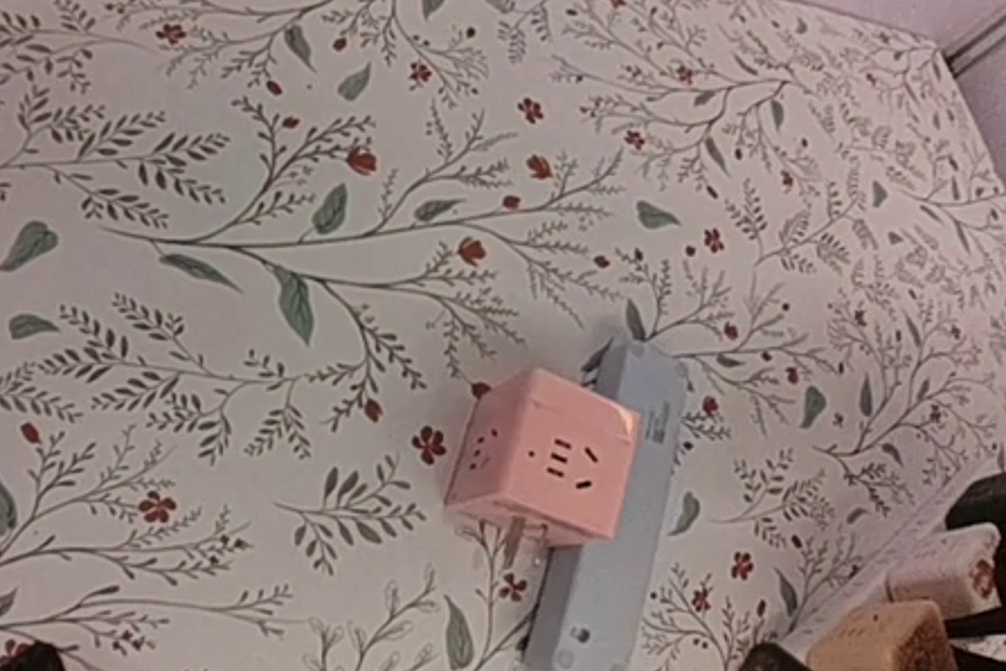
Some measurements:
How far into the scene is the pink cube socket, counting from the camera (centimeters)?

30.5 centimeters.

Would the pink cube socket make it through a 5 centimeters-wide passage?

No.

